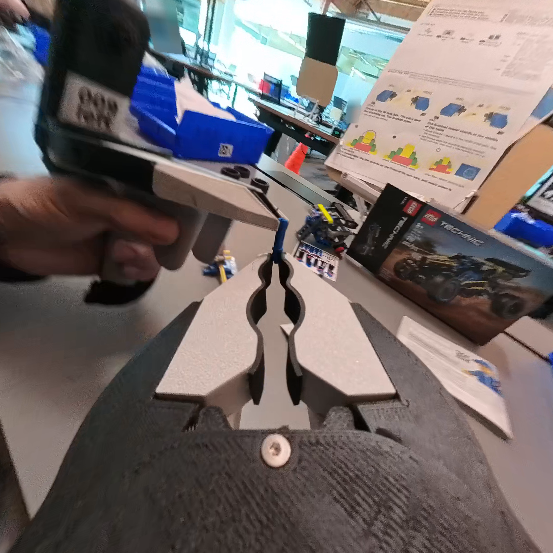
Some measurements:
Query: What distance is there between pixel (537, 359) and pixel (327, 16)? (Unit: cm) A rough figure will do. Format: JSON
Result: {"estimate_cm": 210}
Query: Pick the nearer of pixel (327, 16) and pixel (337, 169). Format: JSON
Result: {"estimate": "pixel (337, 169)"}
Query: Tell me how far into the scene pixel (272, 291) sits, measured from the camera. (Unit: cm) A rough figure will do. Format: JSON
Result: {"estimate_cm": 32}
